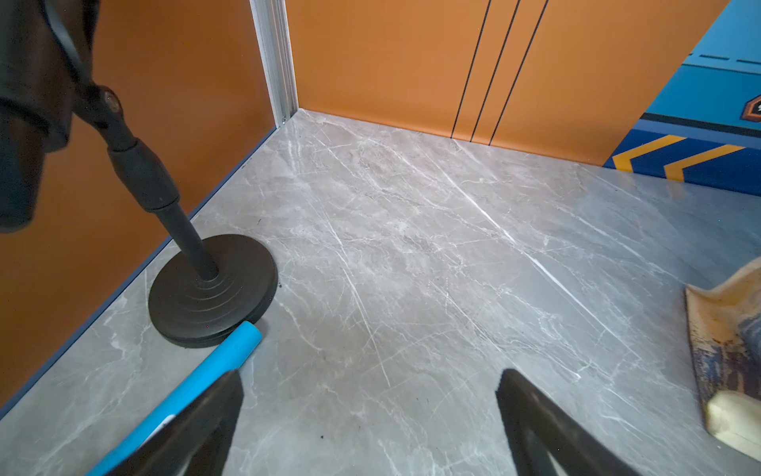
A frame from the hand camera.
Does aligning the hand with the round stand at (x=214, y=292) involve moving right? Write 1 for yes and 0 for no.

0

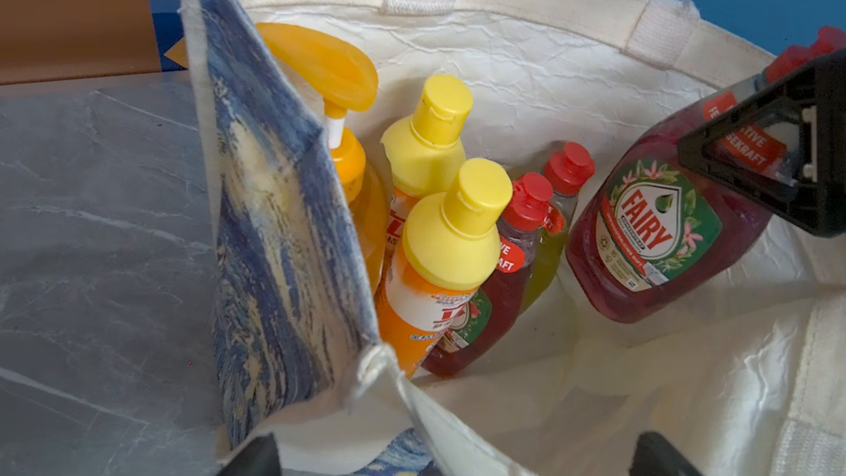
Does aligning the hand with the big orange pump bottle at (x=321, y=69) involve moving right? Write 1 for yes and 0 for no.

0

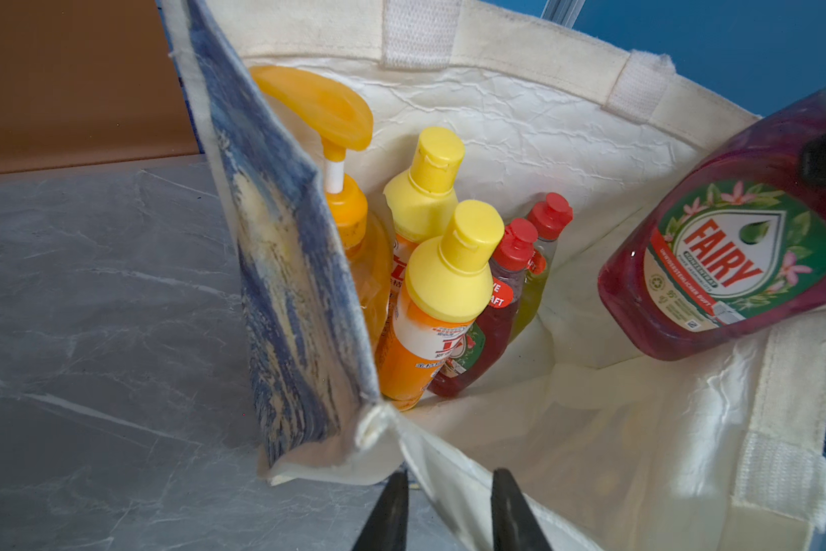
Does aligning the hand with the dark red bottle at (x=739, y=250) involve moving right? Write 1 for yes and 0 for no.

1

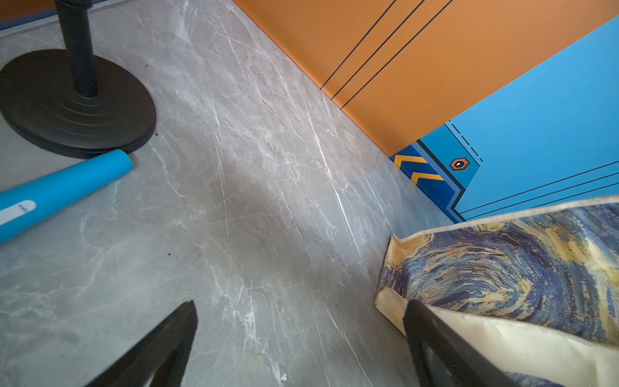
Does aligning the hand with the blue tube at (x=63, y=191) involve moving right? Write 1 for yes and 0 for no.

0

